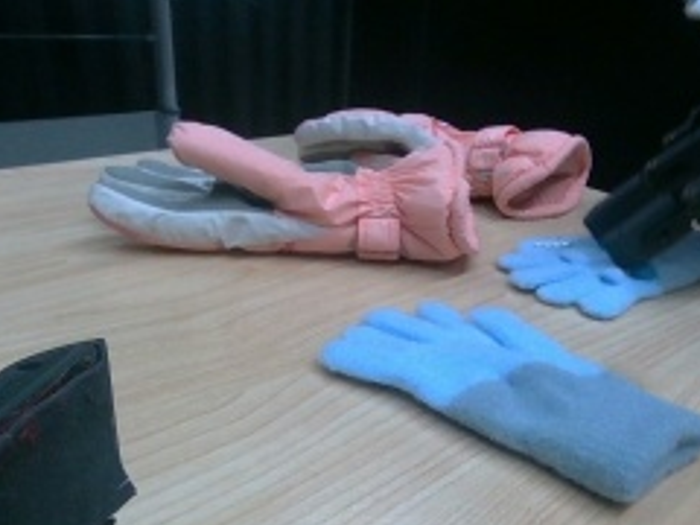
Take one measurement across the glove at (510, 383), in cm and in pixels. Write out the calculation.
Actual size ≈ 13.0 cm
Endpoints: (368, 317), (683, 463)
Size in the image = √((683 - 368)² + (463 - 317)²) = 347 px
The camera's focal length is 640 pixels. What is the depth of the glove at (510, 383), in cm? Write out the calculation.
Distance = focal length · actual size / size in the image = 640 · 13.0 / 347 = 24.0 cm
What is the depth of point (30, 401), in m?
0.072
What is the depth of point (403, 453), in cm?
20.7
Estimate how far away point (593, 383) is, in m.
0.220
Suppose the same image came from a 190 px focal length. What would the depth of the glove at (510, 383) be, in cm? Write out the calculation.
Distance = focal length · actual size / size in the image = 190 · 13.0 / 347 = 7.1 cm
